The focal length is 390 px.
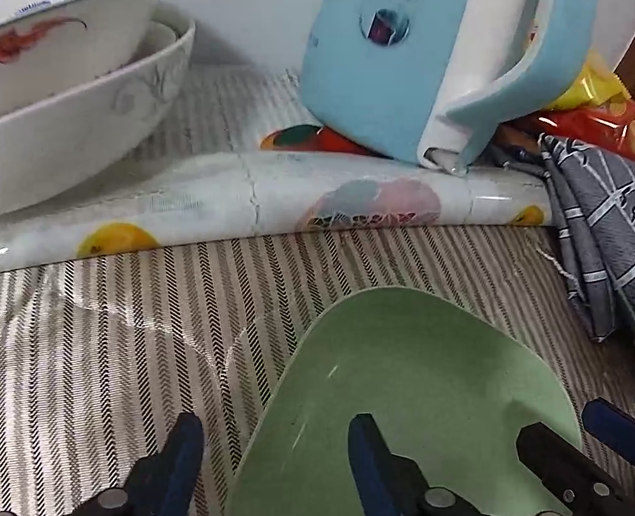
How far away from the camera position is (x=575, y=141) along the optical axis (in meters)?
0.237

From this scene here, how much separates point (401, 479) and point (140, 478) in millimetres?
61

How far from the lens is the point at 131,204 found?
0.159m

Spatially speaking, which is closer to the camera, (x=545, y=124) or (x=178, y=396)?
(x=178, y=396)

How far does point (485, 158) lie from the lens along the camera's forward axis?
0.927 ft

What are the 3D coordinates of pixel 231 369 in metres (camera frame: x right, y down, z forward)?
(-0.034, 0.044, 0.150)

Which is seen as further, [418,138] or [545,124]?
[545,124]

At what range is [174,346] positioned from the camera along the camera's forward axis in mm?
149

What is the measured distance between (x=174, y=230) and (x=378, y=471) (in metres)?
0.129

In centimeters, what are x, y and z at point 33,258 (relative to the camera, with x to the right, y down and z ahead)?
(-12.6, -0.5, 14.3)

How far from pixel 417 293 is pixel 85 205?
0.150 m

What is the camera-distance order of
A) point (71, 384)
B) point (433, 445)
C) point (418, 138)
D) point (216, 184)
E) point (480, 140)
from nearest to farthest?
point (71, 384), point (433, 445), point (216, 184), point (418, 138), point (480, 140)

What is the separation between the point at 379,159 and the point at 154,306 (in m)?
0.156

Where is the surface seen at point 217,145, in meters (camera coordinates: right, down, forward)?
(-0.058, -0.070, 0.227)

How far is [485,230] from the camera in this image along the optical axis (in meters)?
0.244

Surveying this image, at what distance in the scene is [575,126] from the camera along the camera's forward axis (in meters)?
0.300

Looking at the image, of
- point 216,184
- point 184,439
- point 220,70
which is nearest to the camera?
point 184,439

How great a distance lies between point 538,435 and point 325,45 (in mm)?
237

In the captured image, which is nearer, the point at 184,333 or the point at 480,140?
the point at 184,333

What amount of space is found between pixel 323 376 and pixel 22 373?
0.126 m

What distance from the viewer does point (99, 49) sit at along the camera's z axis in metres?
0.130

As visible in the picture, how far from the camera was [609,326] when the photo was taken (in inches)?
8.38

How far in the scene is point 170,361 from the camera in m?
0.145
